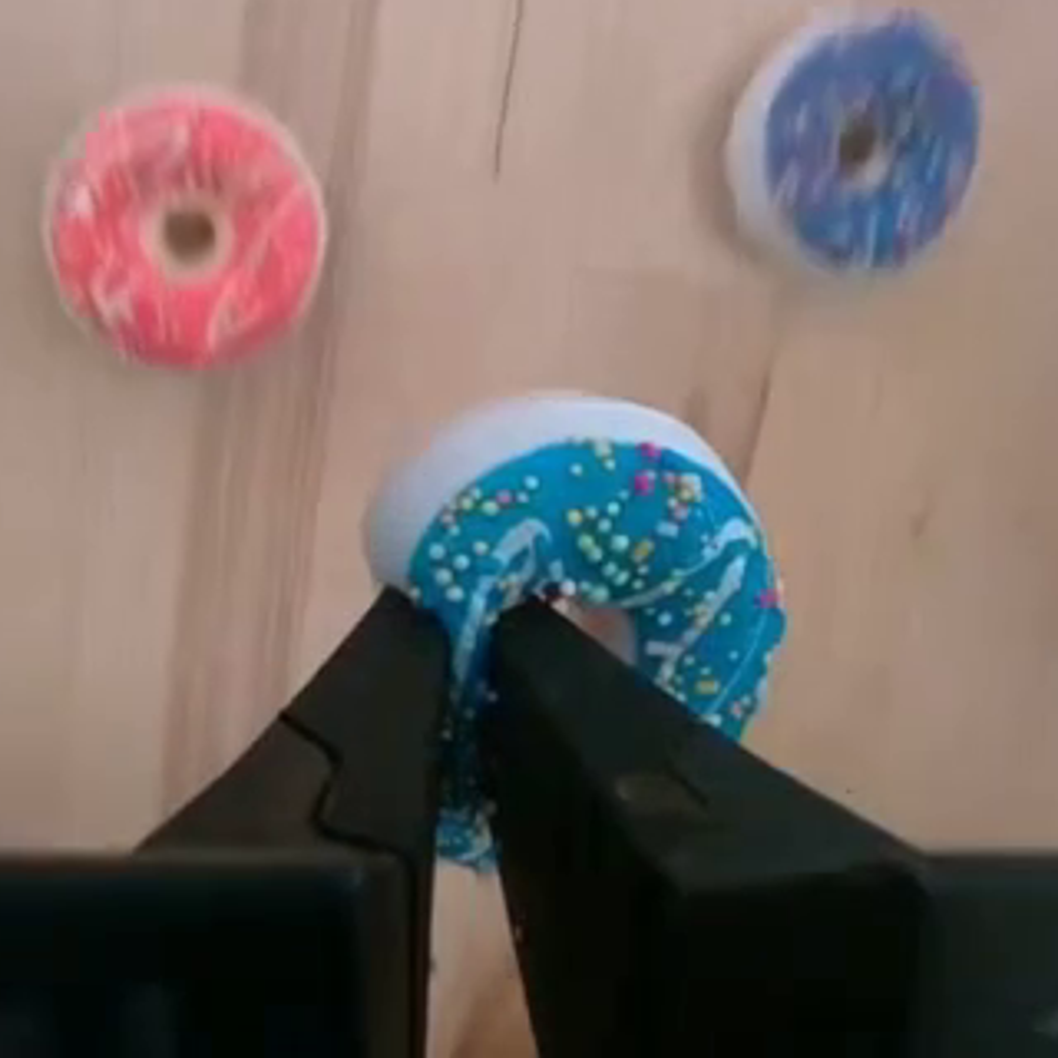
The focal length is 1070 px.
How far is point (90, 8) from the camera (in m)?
0.183
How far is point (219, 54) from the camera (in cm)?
18.9
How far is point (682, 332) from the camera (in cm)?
21.8
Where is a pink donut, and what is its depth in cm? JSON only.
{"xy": [183, 186], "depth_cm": 17.8}
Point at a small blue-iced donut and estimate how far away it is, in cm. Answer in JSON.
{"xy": [851, 150], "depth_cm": 19.6}
